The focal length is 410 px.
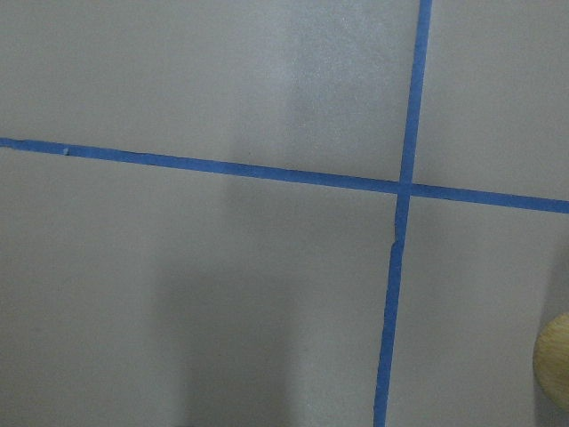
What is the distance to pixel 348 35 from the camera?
348mm

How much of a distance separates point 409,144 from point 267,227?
13.5 centimetres

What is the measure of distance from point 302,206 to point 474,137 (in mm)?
150

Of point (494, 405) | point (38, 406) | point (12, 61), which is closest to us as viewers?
point (494, 405)

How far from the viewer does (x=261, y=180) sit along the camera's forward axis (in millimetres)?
342

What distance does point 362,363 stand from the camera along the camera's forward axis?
32.5cm

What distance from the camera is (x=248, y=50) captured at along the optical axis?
0.352 meters

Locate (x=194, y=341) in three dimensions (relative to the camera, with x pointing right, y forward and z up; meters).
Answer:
(-0.074, 0.334, -0.105)

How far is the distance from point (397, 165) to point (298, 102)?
0.098 metres

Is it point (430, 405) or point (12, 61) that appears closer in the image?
point (430, 405)

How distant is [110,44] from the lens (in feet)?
1.180

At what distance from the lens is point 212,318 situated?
0.335m

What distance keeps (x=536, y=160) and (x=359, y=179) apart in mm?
142

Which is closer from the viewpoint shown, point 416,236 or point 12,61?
point 416,236

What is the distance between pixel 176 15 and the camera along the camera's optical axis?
0.358 metres

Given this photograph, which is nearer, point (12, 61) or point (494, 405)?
point (494, 405)

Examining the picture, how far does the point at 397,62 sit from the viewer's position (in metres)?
0.344

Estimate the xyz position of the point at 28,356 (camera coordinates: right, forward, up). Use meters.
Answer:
(-0.215, 0.342, -0.120)

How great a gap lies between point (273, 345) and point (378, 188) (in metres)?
0.153

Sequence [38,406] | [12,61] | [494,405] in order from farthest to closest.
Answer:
[12,61], [38,406], [494,405]

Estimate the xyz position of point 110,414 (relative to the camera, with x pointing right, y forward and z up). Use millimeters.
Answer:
(-142, 333, -164)

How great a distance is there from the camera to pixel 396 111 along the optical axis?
34.0 cm

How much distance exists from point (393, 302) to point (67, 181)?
29.1 centimetres
